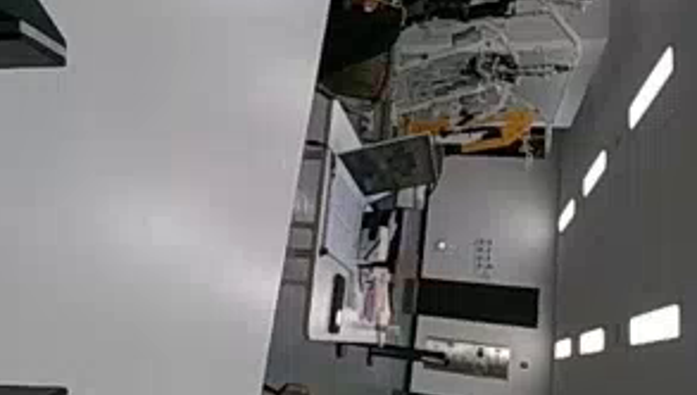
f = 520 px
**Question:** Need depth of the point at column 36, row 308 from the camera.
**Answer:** 29.3 centimeters

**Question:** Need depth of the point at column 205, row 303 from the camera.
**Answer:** 49.1 centimeters

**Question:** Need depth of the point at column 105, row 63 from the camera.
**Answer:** 34.5 centimeters

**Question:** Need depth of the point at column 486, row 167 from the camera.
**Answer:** 834.3 centimeters

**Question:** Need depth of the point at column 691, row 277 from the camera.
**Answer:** 425.8 centimeters

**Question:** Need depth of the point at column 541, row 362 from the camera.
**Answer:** 791.6 centimeters

